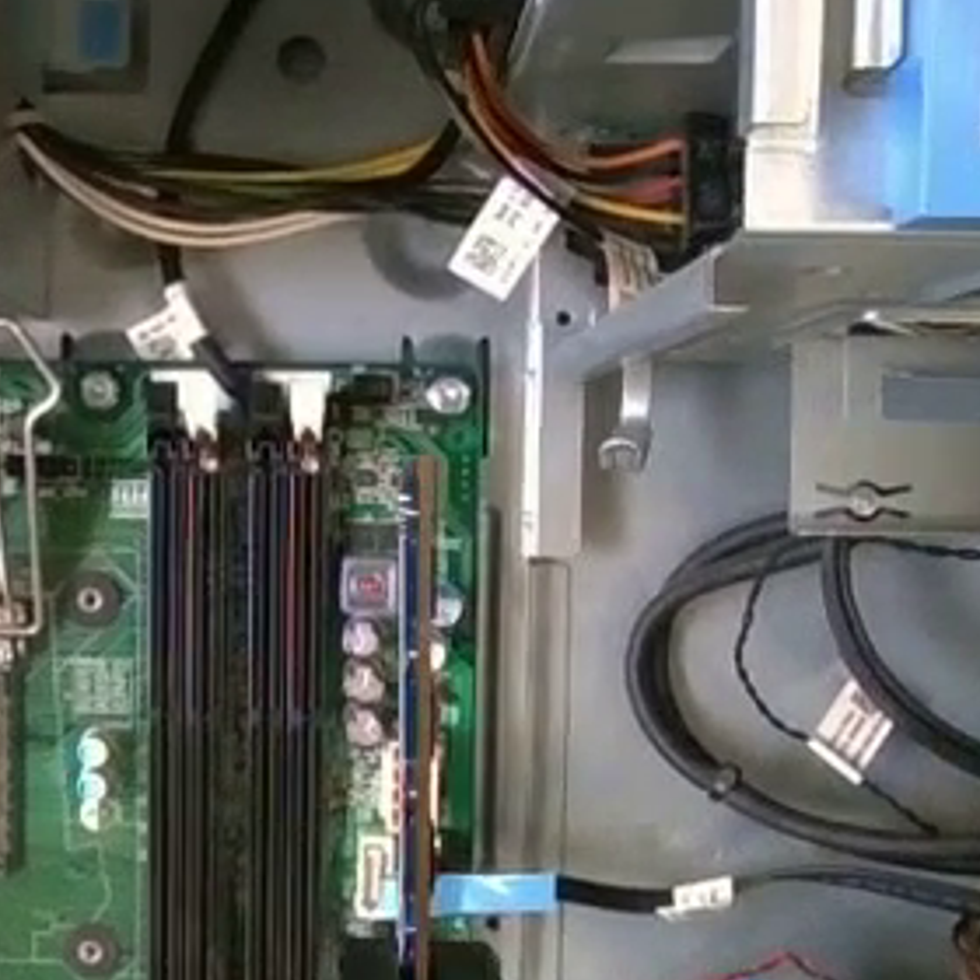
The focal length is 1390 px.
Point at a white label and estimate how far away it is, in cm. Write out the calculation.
Location: (512, 225)
Opposite edges: (474, 286), (531, 197)
Apparent size = √((531 − 474)² + (286 − 197)²) = 106 px
Real size ≈ 1.9 cm
Distance from the camera = focal length × real size ÷ apparent size = 1390 × 1.9 ÷ 106 = 24.9 cm
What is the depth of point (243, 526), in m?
0.281
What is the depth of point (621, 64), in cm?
23.1
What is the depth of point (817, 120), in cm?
13.8
